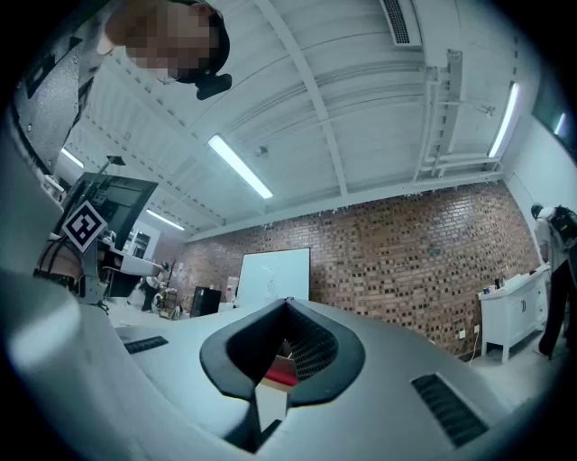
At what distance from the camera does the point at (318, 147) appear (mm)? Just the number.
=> 2204
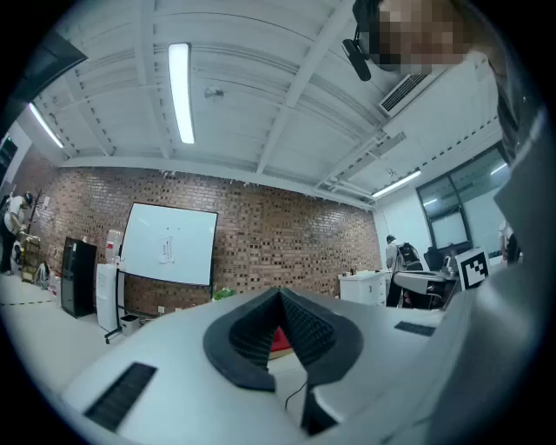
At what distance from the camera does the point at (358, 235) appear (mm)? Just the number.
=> 3774
